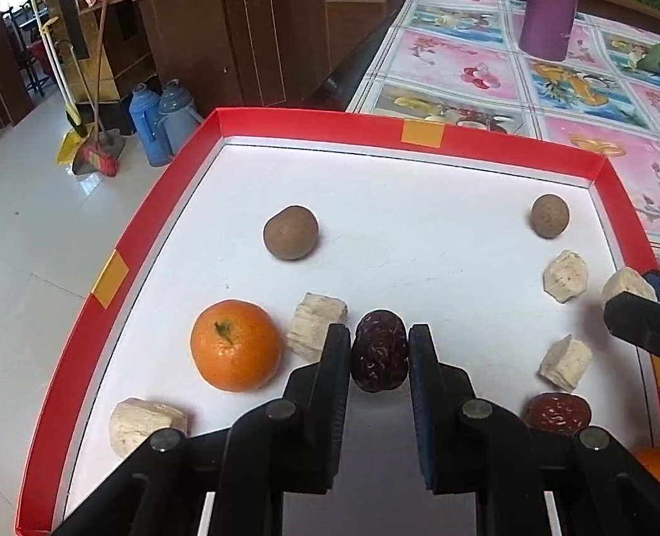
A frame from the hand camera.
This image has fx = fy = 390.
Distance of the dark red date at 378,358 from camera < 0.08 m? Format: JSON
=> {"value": false}
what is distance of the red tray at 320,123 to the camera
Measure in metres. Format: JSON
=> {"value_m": 0.227}
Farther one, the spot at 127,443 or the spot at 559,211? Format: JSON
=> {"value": "spot at 559,211"}
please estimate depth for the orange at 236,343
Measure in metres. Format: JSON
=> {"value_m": 0.130}
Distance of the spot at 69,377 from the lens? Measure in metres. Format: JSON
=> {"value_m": 0.132}
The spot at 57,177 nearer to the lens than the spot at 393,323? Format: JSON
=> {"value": false}
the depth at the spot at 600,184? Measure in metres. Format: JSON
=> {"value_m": 0.199}
